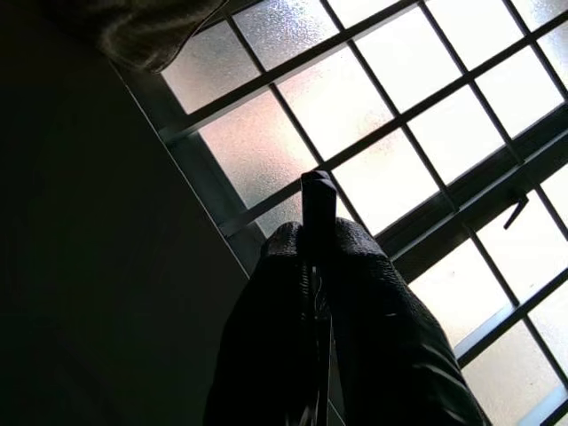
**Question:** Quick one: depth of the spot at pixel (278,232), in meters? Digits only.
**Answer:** 0.100

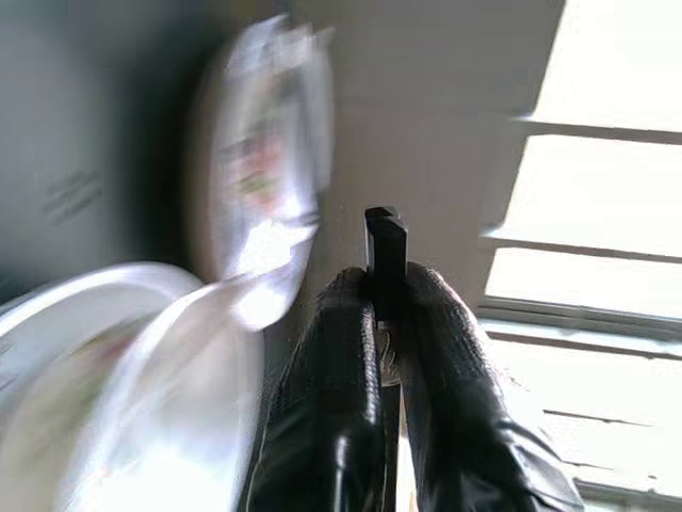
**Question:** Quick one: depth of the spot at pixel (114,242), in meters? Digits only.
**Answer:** 0.175

